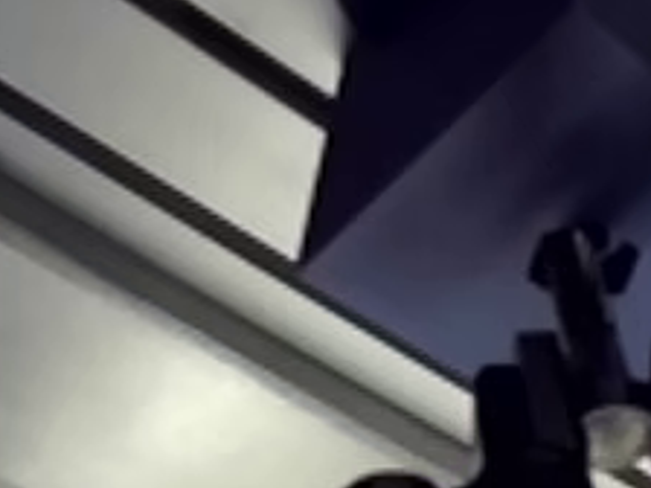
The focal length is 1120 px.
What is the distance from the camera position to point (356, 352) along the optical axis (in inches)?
12.74

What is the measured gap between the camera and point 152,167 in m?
0.283

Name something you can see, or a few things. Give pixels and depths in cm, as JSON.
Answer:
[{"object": "bolt", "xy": [585, 283], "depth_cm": 18.2}, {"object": "blue block", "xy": [556, 88], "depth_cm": 17.1}]

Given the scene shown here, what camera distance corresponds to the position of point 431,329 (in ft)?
0.683

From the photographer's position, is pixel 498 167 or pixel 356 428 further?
pixel 356 428

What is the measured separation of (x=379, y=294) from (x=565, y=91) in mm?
54

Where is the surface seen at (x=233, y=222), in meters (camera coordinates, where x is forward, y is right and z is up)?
(0.292, -0.024, 0.006)

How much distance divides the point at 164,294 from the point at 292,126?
0.223ft

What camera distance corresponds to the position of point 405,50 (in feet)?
0.715

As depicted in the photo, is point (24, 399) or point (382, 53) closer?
point (382, 53)

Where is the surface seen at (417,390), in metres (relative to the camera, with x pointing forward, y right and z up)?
(0.331, 0.027, -0.044)

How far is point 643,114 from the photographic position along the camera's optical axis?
172mm

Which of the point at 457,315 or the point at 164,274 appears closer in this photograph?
the point at 457,315

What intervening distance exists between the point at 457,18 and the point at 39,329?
6.53 inches

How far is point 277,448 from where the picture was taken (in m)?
0.338

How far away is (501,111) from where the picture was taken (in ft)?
0.574

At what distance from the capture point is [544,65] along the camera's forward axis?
0.168 meters

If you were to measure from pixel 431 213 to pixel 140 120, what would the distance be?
0.109 meters
